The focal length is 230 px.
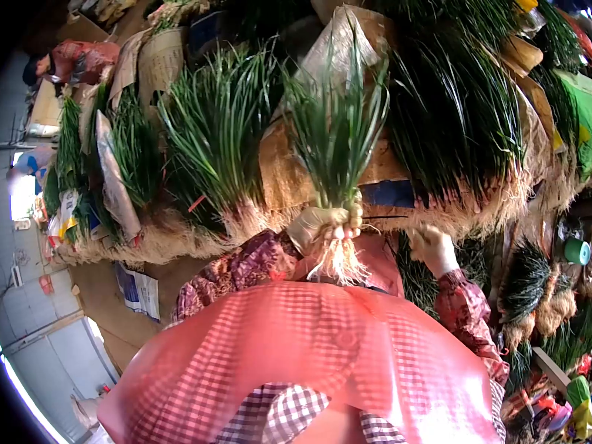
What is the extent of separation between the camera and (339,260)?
1.114ft

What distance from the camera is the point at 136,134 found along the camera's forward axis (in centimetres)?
66.6

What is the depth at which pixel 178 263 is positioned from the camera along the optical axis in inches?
62.38

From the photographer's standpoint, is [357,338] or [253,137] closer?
[357,338]

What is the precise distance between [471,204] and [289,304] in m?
0.478

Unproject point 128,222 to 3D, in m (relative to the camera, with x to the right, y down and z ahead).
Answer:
(-0.692, 0.004, 0.746)

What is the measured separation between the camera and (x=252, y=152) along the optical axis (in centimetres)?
48.0

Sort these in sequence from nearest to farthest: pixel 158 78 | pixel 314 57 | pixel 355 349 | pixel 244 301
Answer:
pixel 355 349, pixel 244 301, pixel 314 57, pixel 158 78

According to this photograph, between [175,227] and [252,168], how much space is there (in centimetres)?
48.3

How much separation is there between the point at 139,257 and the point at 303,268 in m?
1.014

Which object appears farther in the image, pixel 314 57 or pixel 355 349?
pixel 314 57

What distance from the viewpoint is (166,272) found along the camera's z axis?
1672mm

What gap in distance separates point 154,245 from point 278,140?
683 mm

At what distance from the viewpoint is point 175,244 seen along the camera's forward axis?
0.891m

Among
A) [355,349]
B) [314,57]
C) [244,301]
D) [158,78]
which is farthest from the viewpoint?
[158,78]

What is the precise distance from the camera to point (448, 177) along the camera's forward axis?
0.441 m

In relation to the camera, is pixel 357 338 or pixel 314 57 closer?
pixel 357 338

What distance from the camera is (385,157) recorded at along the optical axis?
496 millimetres

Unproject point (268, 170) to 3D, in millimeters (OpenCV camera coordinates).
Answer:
(-65, -118, 515)

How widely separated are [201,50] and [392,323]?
0.875 metres

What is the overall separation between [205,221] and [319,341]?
1.943 ft

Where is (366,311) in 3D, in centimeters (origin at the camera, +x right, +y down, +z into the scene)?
(7.4, 9.8, 22.3)

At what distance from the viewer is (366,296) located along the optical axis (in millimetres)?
260
